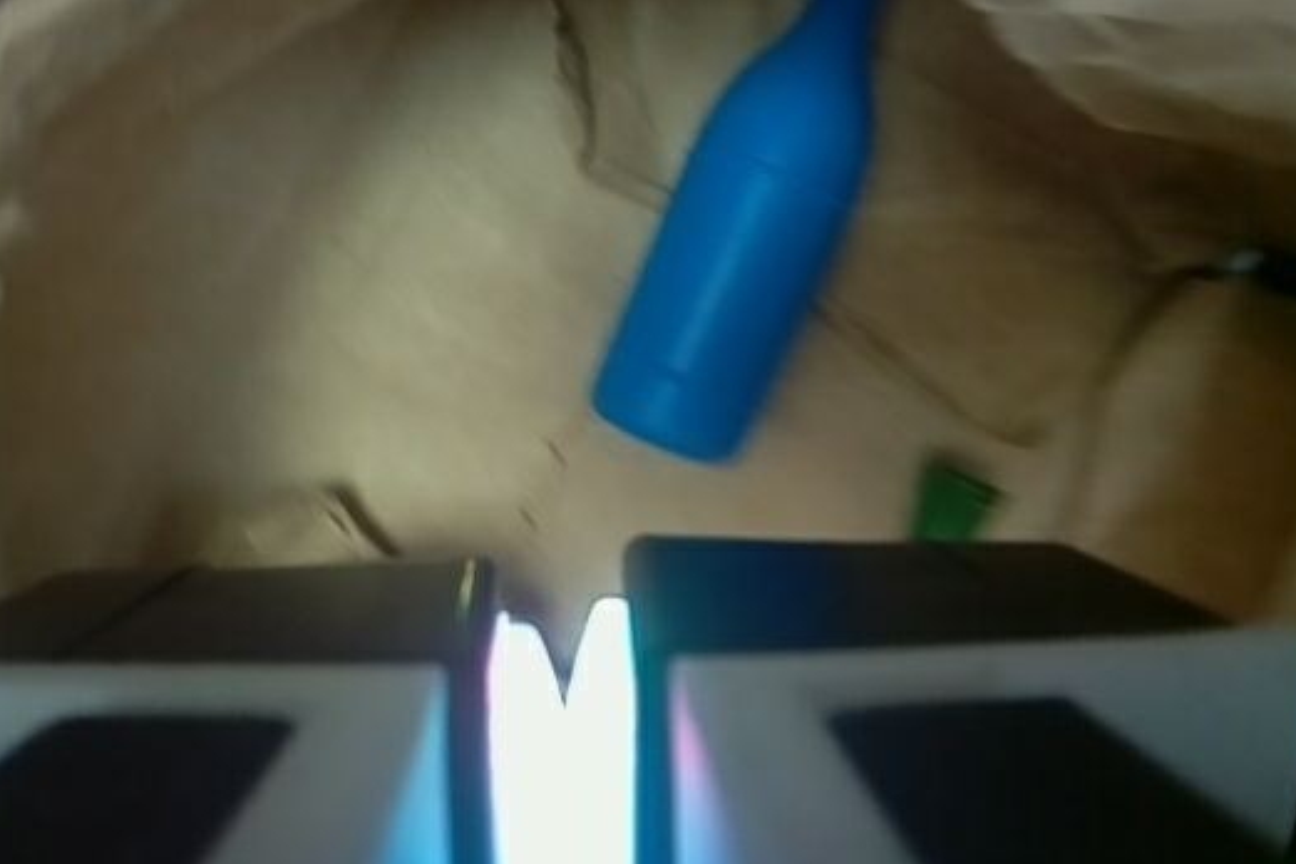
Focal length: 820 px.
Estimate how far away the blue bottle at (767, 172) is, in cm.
15.5
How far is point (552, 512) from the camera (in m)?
0.189
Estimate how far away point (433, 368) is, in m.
0.188
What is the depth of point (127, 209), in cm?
15.4
